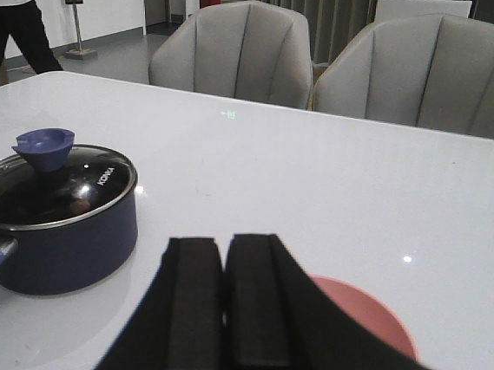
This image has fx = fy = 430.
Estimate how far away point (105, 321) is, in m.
0.395
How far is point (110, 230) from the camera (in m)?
0.424
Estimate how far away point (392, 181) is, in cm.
63.4
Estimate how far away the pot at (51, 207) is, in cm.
42.7
